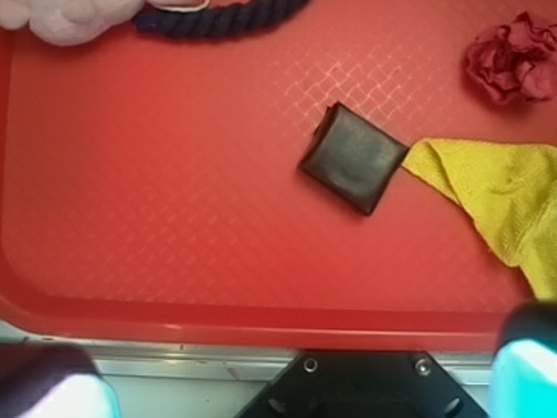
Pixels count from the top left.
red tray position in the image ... (150, 246)
